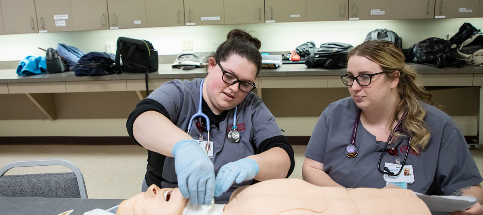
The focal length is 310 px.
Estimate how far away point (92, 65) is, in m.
2.795
